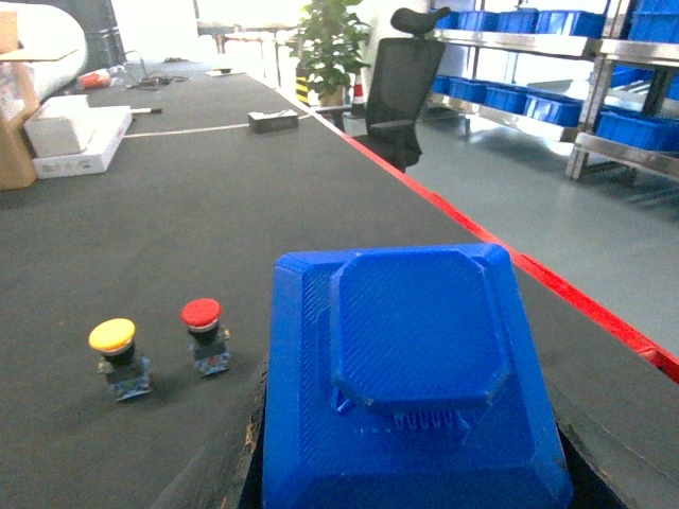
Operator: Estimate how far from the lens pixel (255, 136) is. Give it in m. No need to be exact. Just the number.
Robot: 1.25
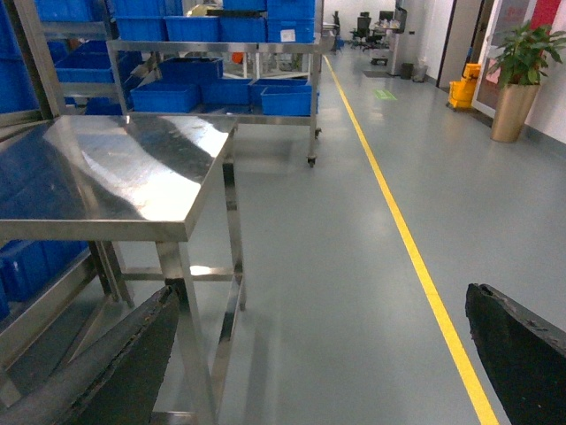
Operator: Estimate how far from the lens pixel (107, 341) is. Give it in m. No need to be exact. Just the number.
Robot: 0.08
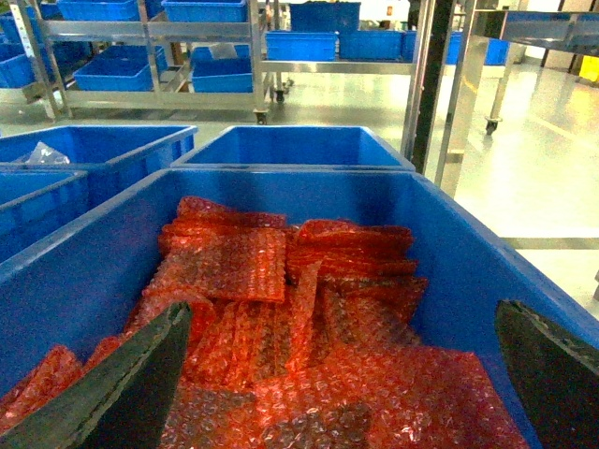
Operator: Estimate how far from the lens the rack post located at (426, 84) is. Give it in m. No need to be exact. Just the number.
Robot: 0.72
